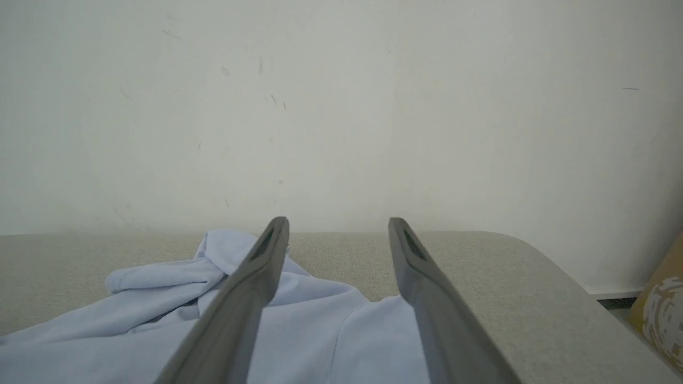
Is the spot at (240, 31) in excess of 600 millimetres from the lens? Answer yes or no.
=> No
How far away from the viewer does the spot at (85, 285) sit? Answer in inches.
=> It's 12.4 inches away.
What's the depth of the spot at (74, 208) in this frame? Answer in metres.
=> The depth is 0.593 metres.
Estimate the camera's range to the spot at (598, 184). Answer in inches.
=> Close to 21.2 inches.
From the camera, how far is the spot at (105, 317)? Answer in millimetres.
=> Roughly 254 millimetres.
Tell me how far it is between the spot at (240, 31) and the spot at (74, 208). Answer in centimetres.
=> approx 57.1 centimetres
